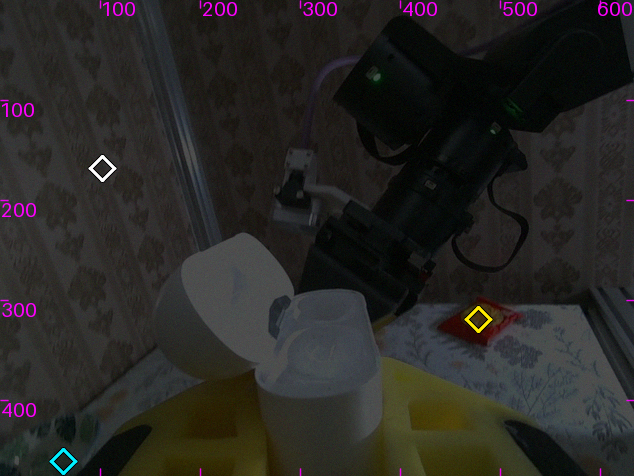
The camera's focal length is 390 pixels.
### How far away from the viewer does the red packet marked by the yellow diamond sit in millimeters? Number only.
582

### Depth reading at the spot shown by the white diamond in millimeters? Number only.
646

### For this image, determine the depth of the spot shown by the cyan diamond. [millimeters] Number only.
461

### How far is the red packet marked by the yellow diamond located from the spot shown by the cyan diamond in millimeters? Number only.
582

